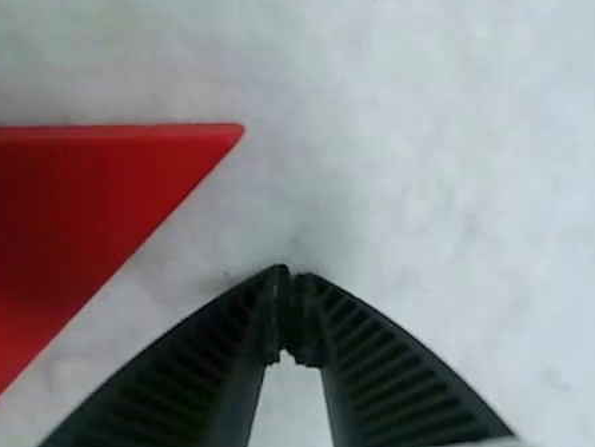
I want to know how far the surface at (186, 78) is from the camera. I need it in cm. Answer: Around 10.1 cm.
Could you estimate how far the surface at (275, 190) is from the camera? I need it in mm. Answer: Around 108 mm.
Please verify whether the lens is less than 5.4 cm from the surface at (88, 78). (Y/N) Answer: N.
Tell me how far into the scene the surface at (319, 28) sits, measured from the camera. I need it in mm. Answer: Around 96 mm.
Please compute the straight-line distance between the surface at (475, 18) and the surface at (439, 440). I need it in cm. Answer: Around 6.3 cm.
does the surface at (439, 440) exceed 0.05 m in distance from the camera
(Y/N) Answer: Y.
